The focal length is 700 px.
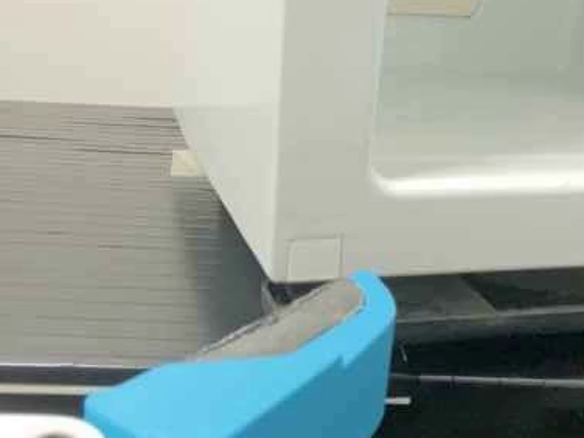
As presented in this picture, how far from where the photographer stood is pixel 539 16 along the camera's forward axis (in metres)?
0.553

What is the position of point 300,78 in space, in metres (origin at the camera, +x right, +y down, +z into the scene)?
(0.003, -0.044, 0.219)

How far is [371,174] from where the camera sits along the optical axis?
23.7 cm

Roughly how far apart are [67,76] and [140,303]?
0.550m

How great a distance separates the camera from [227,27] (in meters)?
0.290

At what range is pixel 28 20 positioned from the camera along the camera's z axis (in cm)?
76.5

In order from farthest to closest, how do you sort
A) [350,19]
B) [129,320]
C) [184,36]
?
[184,36] → [129,320] → [350,19]

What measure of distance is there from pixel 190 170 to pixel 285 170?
297mm

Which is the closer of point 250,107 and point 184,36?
point 250,107

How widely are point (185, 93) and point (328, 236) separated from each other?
223 millimetres

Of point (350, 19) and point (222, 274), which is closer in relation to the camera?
point (350, 19)

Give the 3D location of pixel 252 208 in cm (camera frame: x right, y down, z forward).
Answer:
(-1.5, -0.4, 26.2)

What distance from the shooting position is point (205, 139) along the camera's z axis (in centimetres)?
36.4

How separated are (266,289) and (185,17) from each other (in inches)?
8.65

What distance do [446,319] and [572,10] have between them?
1.287 ft

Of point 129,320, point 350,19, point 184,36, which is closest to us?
point 350,19

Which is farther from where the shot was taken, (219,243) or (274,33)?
(219,243)

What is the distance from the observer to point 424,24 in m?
0.543

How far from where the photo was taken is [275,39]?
0.719 feet

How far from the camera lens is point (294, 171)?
0.230 m

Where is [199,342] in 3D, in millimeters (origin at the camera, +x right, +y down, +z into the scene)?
(-37, 50, 282)

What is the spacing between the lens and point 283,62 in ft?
0.710

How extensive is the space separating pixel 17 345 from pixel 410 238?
0.157 m
